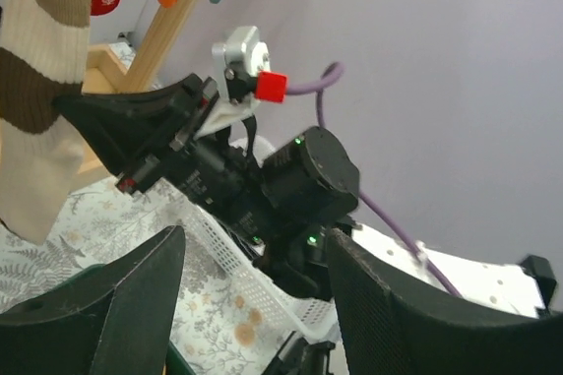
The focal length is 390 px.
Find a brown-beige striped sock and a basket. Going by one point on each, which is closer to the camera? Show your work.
Brown-beige striped sock: at (43, 32), depth ≈ 28.2 cm
Basket: at (315, 323), depth ≈ 65.0 cm
Depths: 28.2 < 65.0
Closer: brown-beige striped sock
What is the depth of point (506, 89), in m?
0.551
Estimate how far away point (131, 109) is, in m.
0.289
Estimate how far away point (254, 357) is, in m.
0.644
